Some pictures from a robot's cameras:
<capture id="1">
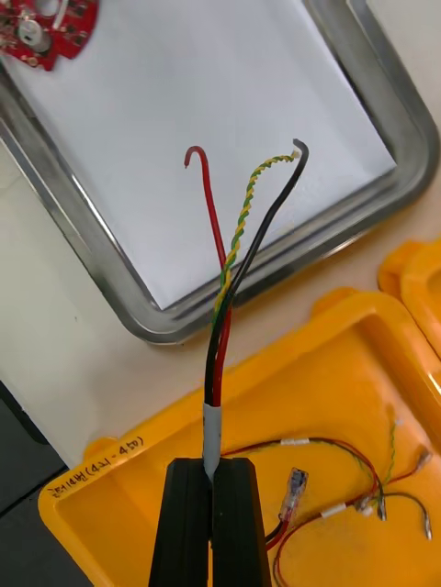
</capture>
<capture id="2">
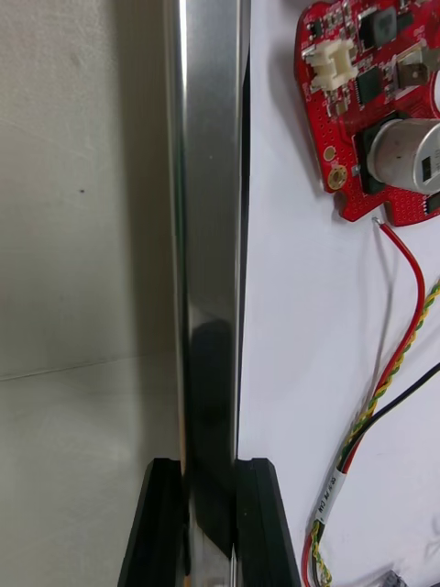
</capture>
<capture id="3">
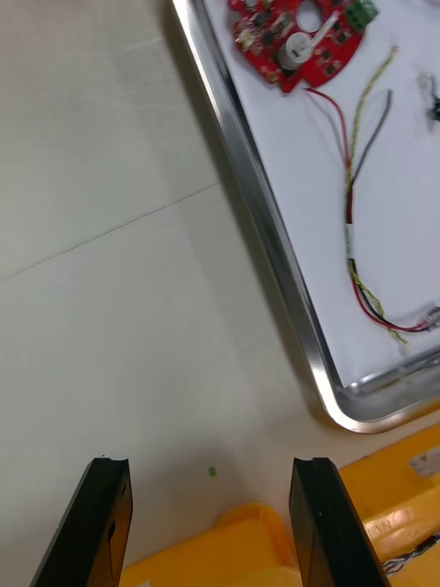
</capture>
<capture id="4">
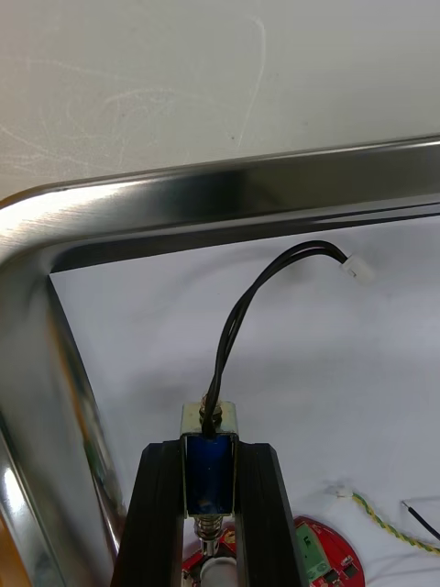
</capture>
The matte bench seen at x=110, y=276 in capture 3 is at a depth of 24 centimeters.
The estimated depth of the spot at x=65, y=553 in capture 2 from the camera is 11 centimeters.
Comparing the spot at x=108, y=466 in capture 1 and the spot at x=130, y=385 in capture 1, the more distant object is the spot at x=130, y=385 in capture 1.
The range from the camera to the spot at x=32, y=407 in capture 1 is 34 centimeters.
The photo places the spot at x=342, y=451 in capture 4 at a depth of 14 centimeters.
